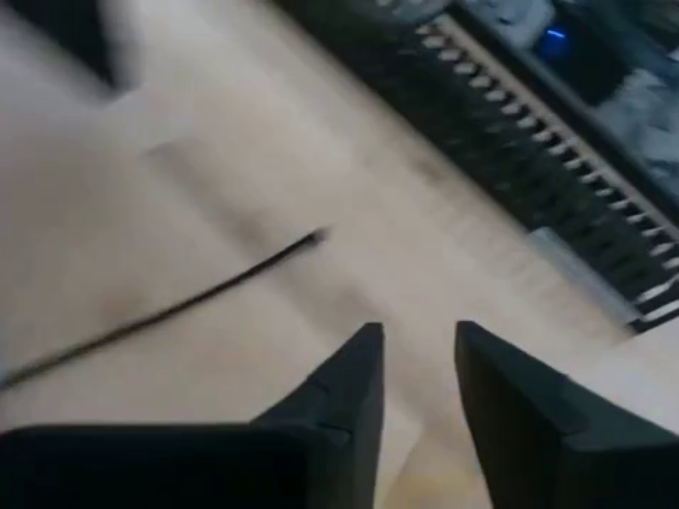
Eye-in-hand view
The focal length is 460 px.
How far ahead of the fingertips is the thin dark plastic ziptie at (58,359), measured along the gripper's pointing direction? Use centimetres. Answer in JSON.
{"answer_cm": 2.4}
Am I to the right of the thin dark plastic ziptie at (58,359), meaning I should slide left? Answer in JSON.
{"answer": true}
